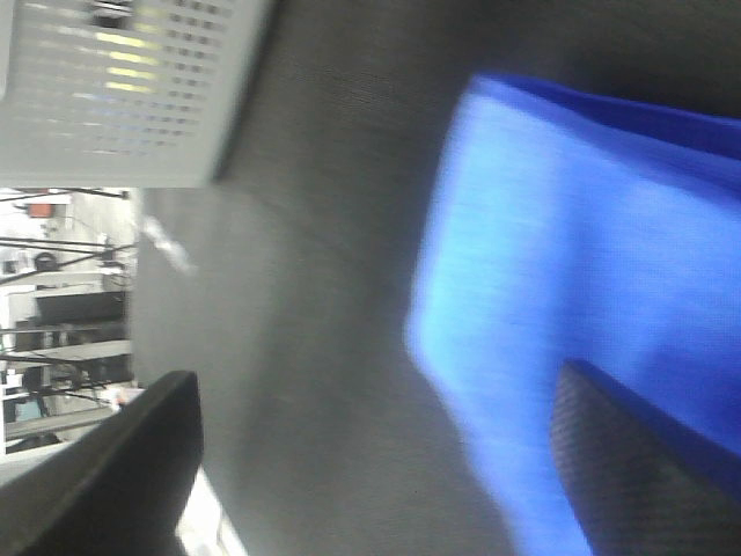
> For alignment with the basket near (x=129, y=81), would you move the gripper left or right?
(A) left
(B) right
(A)
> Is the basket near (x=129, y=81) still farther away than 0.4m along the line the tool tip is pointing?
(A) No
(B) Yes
(A)
